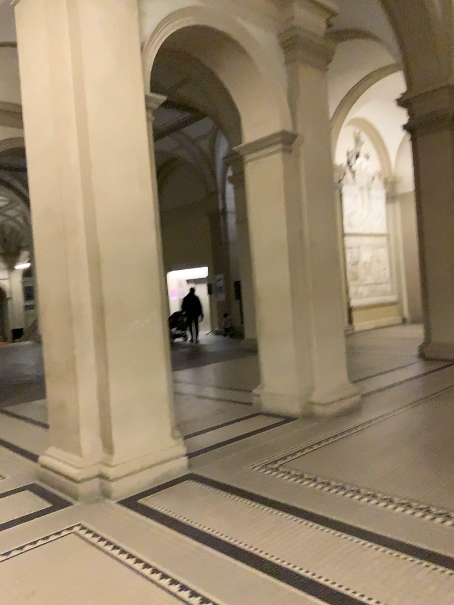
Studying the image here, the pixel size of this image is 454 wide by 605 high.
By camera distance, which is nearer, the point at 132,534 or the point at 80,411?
the point at 132,534

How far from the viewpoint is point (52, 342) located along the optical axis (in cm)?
396

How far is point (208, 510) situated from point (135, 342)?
1364 millimetres

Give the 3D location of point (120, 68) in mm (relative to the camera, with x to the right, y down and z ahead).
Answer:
(-823, -1777, 3932)

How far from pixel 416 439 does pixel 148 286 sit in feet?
8.56

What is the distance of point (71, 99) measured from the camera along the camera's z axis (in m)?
3.78

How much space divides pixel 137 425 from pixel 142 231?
151 centimetres

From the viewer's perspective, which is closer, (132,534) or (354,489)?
(132,534)

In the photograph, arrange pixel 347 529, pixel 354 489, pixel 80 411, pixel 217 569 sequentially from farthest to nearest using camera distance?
pixel 80 411, pixel 354 489, pixel 347 529, pixel 217 569

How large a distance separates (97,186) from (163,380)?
159 centimetres

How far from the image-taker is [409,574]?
240cm

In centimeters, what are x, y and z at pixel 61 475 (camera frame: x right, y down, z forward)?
(-131, 143, 401)

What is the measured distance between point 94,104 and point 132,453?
2651mm

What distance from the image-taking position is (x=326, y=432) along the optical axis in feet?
15.4

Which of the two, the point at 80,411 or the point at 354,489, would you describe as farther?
the point at 80,411

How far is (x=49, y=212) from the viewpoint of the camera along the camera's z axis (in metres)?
3.85

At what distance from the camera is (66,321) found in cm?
393

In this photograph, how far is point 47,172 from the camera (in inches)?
152

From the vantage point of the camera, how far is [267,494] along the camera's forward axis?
135 inches

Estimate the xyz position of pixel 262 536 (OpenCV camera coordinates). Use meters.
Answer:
(0.21, 1.36, 2.85)

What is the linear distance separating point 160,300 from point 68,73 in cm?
185

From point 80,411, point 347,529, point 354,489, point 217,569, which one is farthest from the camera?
point 80,411

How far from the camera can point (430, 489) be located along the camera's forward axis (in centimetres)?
335
